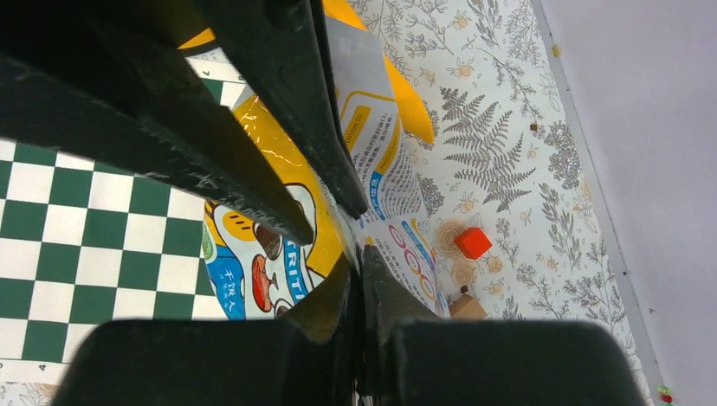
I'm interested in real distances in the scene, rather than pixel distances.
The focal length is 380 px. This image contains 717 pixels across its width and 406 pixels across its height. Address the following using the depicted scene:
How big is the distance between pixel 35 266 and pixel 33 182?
0.081m

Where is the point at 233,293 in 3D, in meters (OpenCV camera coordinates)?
(-0.082, 0.060, 0.246)

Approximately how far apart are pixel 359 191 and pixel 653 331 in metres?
0.495

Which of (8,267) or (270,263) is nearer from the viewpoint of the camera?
(270,263)

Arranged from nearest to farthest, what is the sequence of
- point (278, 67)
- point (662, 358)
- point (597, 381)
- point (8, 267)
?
point (597, 381), point (278, 67), point (8, 267), point (662, 358)

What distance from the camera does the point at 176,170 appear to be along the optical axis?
0.090m

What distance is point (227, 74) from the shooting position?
39.7cm

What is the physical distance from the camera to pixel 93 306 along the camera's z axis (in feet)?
1.194

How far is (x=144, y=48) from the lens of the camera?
91 millimetres

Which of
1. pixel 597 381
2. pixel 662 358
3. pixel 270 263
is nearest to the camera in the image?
pixel 597 381

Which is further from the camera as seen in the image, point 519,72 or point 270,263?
point 519,72

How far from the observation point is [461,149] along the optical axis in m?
0.423

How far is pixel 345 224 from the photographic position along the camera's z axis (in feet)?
0.430

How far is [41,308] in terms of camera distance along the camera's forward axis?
14.10 inches

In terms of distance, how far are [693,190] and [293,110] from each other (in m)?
0.422

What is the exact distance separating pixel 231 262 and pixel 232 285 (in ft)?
0.055

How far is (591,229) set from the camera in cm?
43.6

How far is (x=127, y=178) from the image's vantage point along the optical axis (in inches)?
14.81

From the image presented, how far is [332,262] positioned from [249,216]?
7.0 cm

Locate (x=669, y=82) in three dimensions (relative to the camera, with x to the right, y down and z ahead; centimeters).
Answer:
(28.9, -11.2, 34.0)

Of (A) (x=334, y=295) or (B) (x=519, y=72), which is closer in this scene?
(A) (x=334, y=295)

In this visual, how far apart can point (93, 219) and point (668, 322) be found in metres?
0.631

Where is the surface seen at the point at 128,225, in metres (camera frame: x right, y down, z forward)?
(-0.229, 0.023, 0.373)
